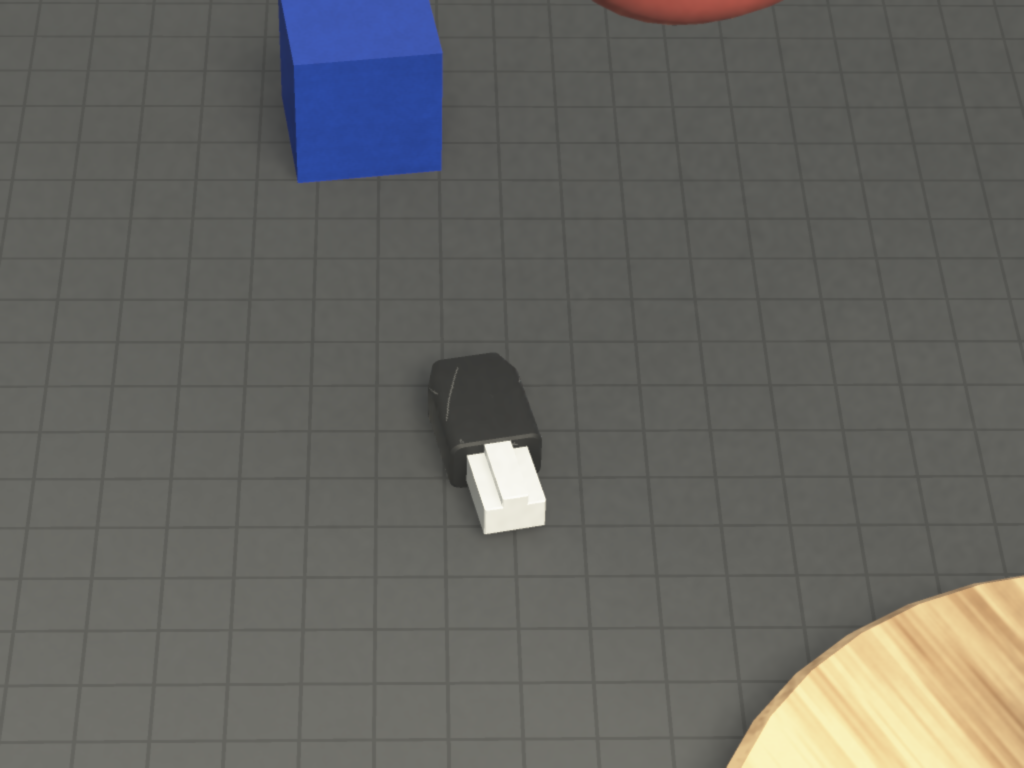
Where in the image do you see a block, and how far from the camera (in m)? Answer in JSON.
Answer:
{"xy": [361, 87], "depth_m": 0.598}

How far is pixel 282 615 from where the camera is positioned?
0.520m

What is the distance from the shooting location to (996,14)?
2.178ft

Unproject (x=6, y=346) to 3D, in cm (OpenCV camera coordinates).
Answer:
(-10.1, -0.7, 57.2)

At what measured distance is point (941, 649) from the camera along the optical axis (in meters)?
0.499

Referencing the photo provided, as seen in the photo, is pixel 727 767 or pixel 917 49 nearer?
pixel 727 767

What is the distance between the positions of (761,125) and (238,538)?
16.7cm

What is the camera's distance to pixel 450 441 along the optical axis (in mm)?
539

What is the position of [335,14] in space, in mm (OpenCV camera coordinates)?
(-37, -78, 604)

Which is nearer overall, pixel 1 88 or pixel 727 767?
pixel 727 767

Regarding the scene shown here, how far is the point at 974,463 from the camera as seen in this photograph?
0.554 m

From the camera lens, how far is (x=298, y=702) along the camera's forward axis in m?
0.505

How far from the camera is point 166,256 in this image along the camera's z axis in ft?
1.946

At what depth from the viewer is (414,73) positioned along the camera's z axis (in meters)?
0.598

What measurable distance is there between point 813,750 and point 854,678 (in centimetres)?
1.8

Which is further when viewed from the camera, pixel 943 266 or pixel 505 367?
pixel 943 266

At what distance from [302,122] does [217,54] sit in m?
0.053

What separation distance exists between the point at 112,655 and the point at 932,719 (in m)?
0.145
